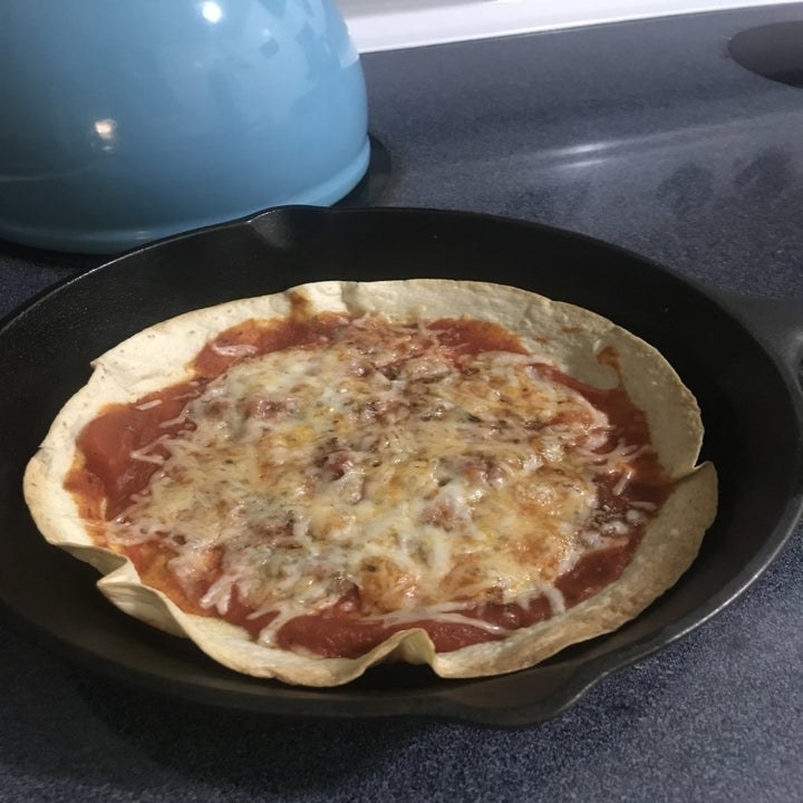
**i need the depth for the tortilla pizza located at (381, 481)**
46.2 cm

